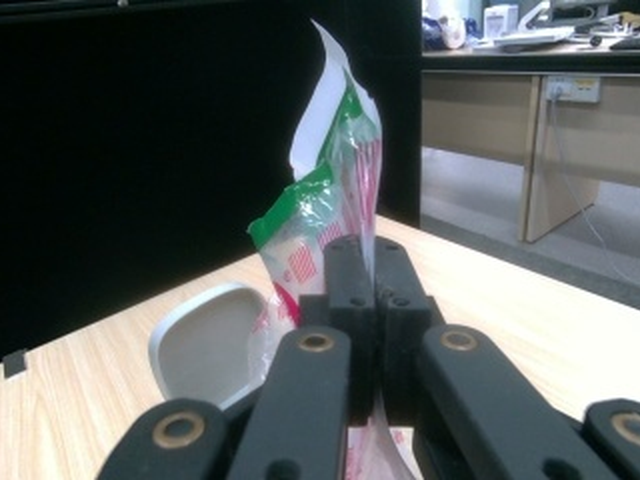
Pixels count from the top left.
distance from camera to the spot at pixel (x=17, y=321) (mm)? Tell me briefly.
The spot at pixel (x=17, y=321) lies at roughly 827 millimetres from the camera.

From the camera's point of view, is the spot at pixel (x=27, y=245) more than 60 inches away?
No

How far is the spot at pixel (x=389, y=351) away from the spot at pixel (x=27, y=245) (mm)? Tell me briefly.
Straight-line distance, the spot at pixel (x=389, y=351) to the spot at pixel (x=27, y=245): 918 millimetres.

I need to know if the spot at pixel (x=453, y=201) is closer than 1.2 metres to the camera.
No

